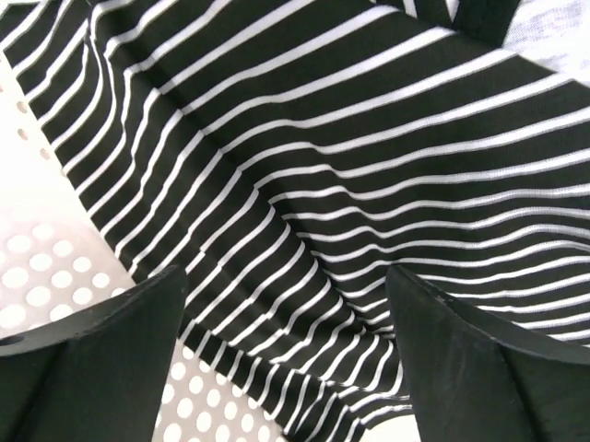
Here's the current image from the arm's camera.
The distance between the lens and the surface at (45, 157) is 0.165 m.
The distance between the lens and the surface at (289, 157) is 0.140 m.
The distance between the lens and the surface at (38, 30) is 0.141 m.
